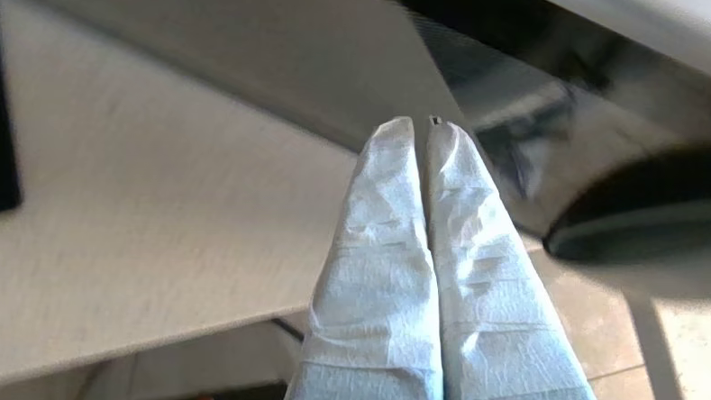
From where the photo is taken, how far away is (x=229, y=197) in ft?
1.25

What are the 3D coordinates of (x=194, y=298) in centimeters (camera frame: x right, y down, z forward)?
(-10.3, 6.2, 37.3)

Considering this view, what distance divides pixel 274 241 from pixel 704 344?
0.981 ft

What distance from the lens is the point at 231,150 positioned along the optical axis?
1.258ft

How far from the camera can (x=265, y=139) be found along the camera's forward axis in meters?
0.39

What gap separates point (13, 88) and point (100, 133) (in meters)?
0.06

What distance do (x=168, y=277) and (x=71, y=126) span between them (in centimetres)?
11.8

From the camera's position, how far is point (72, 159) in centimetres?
37.5

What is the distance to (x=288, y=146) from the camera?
386 millimetres

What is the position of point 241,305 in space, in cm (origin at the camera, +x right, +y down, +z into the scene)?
(-7.3, 6.7, 37.4)

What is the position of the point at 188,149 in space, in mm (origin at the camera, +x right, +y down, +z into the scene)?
(-110, -34, 381)

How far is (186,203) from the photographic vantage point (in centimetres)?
37.8

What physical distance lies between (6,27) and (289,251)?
24.0cm

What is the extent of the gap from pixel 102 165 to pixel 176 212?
0.187 ft

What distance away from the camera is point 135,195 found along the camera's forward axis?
1.234ft

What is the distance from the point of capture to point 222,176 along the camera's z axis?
1.251ft

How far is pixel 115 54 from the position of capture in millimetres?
382

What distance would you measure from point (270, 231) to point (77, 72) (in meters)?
0.17
